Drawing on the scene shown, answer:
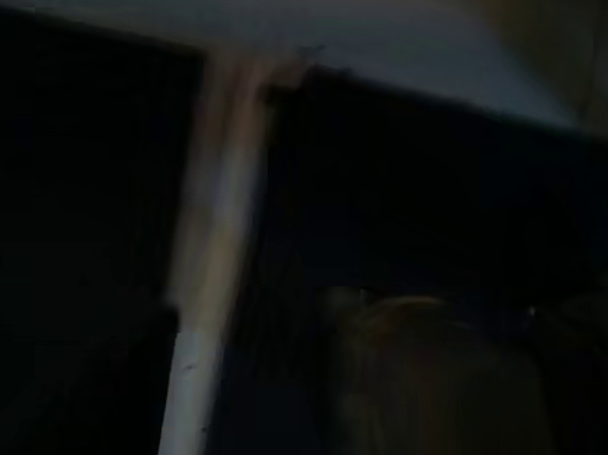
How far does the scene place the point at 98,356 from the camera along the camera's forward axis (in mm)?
86

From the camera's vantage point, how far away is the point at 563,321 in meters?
0.10

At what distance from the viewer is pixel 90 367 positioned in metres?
0.08

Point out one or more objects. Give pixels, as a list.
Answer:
- pale post (197, 394)

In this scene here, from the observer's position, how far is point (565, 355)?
0.09 m

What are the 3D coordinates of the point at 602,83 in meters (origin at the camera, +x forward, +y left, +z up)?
(0.639, -0.321, 0.154)

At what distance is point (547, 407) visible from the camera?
0.10 m

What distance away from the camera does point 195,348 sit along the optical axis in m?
0.58

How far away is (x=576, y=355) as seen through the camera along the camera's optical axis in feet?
0.30

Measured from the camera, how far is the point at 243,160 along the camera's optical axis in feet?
1.93
